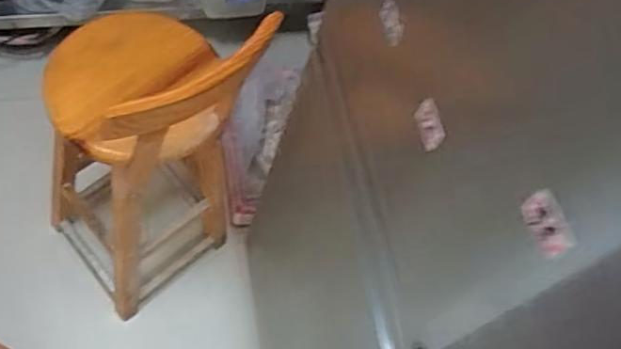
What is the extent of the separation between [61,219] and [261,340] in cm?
56.3

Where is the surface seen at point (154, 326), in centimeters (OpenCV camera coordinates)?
(-36.3, 35.5, 141.5)

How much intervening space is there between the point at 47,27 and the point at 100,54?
685 mm

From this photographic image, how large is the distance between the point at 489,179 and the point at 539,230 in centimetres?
70.6

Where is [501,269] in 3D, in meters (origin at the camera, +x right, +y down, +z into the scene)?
(0.296, 0.150, 1.069)

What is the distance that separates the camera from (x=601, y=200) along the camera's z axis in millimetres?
988

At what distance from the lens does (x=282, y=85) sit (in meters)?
1.749

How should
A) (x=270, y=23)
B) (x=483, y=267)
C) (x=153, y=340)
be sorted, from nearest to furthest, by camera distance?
(x=270, y=23) → (x=483, y=267) → (x=153, y=340)

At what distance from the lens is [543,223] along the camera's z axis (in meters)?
0.411

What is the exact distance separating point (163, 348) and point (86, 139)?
26.29 inches

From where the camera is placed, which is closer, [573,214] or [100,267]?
[573,214]

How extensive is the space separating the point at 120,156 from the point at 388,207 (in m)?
0.500

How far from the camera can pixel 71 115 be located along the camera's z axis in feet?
3.049

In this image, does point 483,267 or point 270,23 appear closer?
point 270,23

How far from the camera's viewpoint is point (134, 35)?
1025 millimetres

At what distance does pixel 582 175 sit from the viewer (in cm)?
103.1

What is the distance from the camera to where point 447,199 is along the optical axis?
1.132 m

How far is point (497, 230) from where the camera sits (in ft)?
3.575

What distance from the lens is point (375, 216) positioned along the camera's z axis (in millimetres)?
1187

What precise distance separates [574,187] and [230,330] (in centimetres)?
75.4

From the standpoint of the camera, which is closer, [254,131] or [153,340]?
[153,340]

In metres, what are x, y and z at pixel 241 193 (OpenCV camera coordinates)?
(-0.171, 0.045, 1.509)

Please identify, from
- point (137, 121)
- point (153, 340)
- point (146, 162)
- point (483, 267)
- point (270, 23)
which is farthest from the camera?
point (153, 340)
